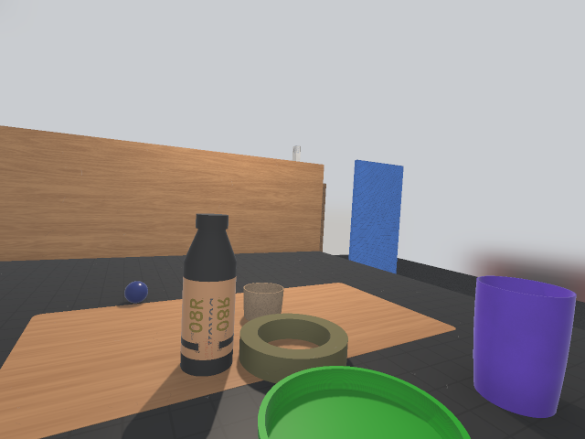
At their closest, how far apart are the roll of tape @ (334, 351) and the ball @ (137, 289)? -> About 19.6 centimeters.
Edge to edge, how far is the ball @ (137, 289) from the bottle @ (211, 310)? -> About 17.7 centimeters.
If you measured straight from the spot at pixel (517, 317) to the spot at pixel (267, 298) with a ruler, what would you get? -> About 26.5 centimeters.
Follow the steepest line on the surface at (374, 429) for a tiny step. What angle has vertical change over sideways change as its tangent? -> About 0°.
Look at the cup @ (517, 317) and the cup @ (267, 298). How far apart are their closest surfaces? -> About 22.4 centimeters.
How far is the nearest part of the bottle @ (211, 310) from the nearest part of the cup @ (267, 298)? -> About 8.5 centimeters.
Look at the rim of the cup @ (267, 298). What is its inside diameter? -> About 5.2 centimeters.
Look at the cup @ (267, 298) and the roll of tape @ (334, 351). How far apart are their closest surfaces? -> About 3.1 centimeters.
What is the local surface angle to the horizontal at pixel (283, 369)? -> About 90°.
